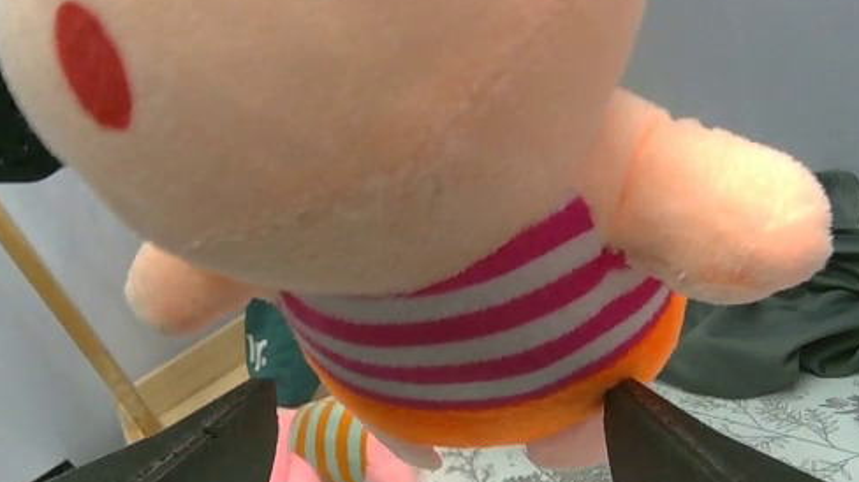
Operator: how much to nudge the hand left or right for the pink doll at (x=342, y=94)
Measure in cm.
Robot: left by 1.0
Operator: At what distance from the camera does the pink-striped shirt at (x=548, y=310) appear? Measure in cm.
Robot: 11.3
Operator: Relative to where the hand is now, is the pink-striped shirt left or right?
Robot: right
